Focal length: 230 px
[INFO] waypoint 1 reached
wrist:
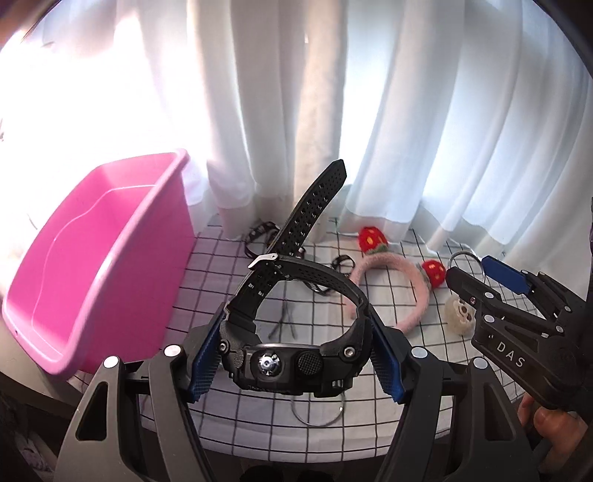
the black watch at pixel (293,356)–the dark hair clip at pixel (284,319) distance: 10.8 inches
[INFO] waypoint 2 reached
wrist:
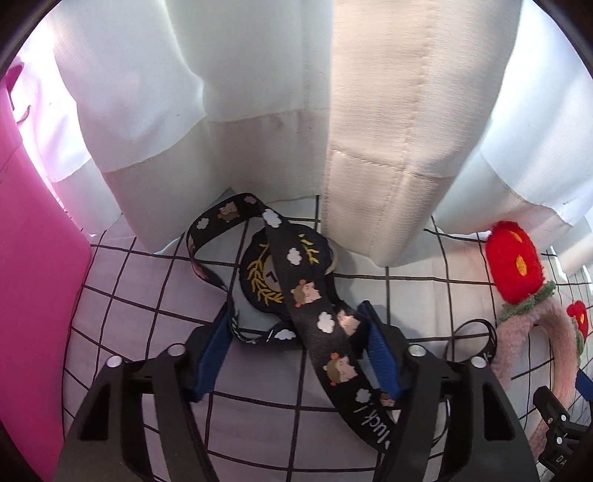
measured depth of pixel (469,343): 4.0 inches
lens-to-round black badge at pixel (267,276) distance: 4.9 inches
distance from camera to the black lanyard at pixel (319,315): 3.7 inches
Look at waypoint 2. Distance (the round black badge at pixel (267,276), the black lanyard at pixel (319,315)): 1.6 inches
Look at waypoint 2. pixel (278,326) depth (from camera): 4.3 inches
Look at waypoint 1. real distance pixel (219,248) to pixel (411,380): 16.1 inches
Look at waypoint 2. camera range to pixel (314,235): 4.9 inches
